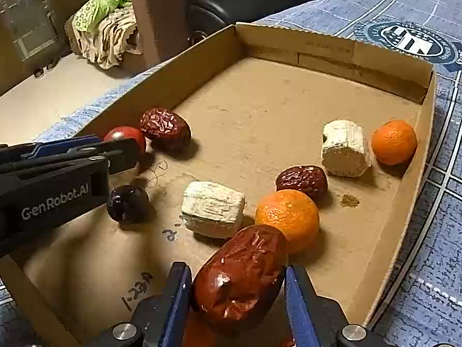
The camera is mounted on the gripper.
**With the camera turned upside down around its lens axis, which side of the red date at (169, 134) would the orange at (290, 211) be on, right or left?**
left

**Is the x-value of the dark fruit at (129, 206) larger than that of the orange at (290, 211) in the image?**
no

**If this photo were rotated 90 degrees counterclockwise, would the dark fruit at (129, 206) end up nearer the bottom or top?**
bottom

